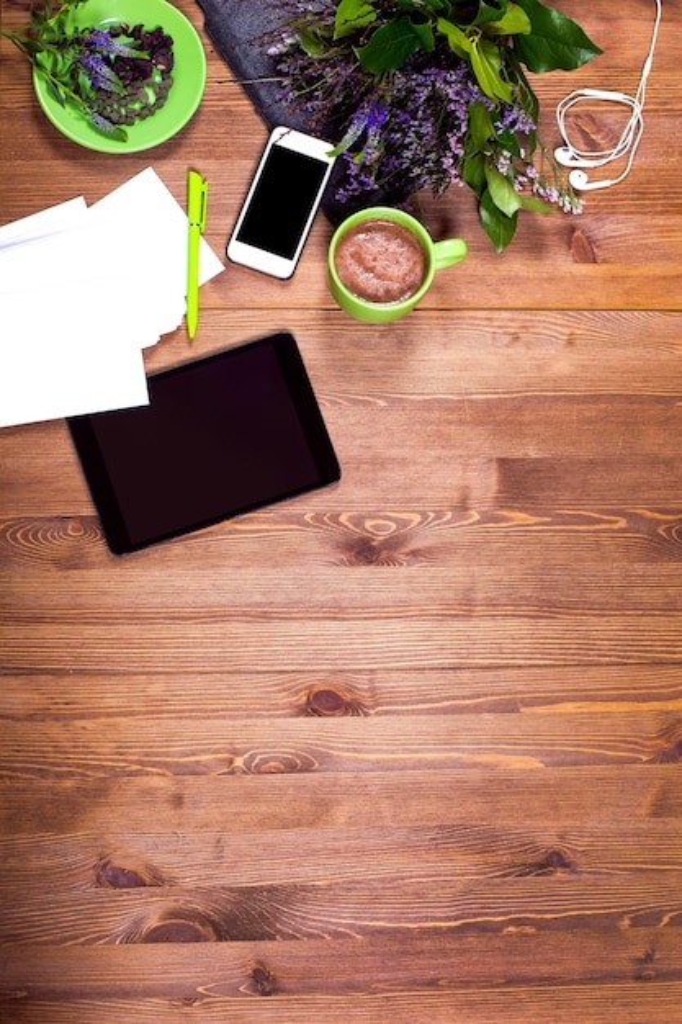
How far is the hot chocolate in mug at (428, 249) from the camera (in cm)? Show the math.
Opposite edges: (327, 254), (468, 254)
Real size across the view ≈ 15.1 cm
Apparent size = 468 - 327 = 141 px
Focal length ≈ 940 px
Depth = focal length * real size / apparent size = 940 * 15.1 / 141 = 100.7 cm
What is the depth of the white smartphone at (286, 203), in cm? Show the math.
Opposite edges: (307, 135), (255, 272)
Real size across the view ≈ 16.0 cm
Apparent size = sqrt((307 - 255)^2 + (272 - 135)^2) = 147 px
Depth = focal length * real size / apparent size = 940 * 16.0 / 147 = 102.3 cm
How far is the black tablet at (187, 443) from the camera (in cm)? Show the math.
Opposite edges: (85, 483), (317, 404)
Real size across the view ≈ 27.3 cm
Apparent size = sqrt((317 - 85)^2 + (483 - 404)^2) = 245 px
Depth = focal length * real size / apparent size = 940 * 27.3 / 245 = 104.7 cm
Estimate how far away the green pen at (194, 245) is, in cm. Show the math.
Opposite edges: (198, 173), (191, 340)
Real size across the view ≈ 18.3 cm
Apparent size = sqrt((198 - 191)^2 + (340 - 173)^2) = 167 px
Depth = focal length * real size / apparent size = 940 * 18.3 / 167 = 103.0 cm
